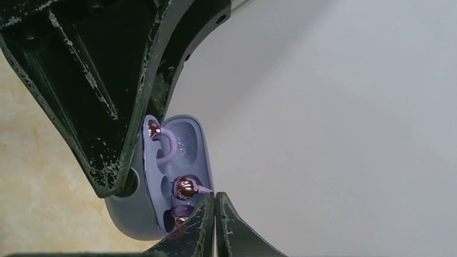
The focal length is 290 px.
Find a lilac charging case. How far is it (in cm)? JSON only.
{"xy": [138, 210], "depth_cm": 13.7}
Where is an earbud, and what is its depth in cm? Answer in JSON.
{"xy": [188, 188], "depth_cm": 14.7}
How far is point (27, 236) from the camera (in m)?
0.398
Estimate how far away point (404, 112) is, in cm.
52.8
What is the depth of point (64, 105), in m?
0.126
